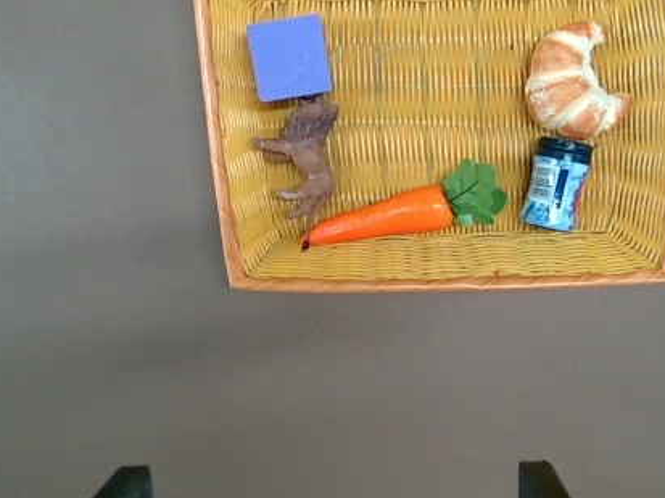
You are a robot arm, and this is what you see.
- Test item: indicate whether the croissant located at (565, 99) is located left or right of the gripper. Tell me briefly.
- Looks like right.
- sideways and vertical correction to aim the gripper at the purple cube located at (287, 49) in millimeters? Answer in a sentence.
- Shift it 59 millimeters to the left and 177 millimeters up.
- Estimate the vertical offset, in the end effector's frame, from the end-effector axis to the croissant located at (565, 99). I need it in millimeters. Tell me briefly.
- About 140 millimeters up.
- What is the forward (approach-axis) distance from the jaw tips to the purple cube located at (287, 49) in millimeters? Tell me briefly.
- Approx. 357 millimeters.
